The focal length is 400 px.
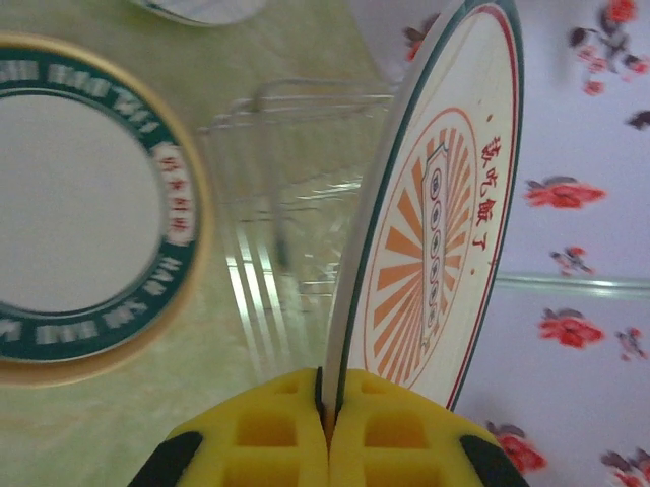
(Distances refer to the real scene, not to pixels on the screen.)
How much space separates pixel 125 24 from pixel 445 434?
342mm

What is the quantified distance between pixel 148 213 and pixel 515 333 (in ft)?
2.74

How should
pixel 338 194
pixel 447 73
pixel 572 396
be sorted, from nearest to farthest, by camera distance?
pixel 447 73 → pixel 338 194 → pixel 572 396

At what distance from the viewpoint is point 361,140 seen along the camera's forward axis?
1.832ft

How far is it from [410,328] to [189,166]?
0.749 ft

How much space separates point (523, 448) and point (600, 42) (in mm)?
695

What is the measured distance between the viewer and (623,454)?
0.68 meters

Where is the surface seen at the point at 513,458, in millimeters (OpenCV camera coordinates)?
(359, 410, 753)

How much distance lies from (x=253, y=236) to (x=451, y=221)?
26.3 centimetres

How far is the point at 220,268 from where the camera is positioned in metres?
0.37

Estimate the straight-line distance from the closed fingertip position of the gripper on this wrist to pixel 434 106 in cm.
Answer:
8.0

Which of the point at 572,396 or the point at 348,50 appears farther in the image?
the point at 572,396

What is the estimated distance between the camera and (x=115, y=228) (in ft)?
0.89

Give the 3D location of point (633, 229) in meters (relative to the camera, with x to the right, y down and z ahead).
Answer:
(0.538, -0.023, 0.690)

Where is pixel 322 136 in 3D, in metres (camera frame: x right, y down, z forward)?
(-0.003, -0.130, 0.487)

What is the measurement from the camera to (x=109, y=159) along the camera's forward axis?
26.7 cm

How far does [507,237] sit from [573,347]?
25.9 centimetres

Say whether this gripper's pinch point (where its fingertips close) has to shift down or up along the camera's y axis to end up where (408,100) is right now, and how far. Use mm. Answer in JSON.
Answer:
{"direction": "up", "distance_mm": 56}

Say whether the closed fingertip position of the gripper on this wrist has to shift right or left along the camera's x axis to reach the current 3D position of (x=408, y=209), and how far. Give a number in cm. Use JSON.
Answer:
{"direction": "right", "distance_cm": 2.4}

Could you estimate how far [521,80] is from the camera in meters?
0.17

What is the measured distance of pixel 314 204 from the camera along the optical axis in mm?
476

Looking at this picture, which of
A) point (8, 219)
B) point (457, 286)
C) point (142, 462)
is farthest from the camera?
point (142, 462)

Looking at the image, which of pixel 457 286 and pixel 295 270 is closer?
pixel 457 286

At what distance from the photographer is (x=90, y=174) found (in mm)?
258

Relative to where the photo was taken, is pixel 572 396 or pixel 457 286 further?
pixel 572 396

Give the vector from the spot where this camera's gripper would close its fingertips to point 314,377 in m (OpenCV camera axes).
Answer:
(-0.003, -0.001, -0.011)

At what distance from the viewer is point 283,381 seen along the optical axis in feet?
0.27
